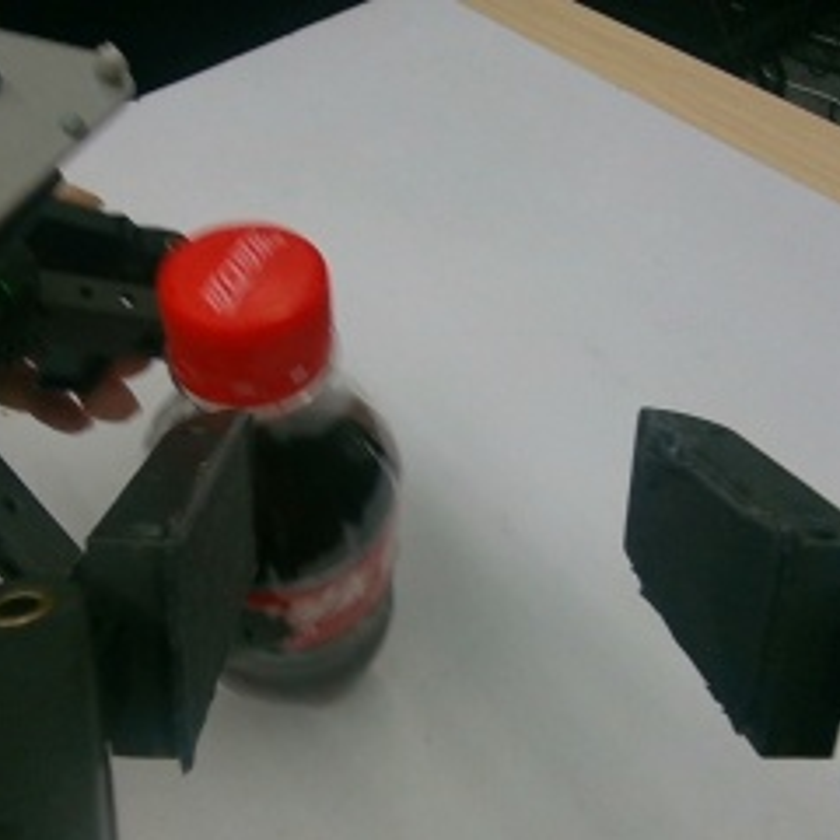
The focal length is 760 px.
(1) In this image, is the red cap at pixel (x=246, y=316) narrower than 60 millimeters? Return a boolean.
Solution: true
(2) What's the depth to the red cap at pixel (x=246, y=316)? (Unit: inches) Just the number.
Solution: 4.9
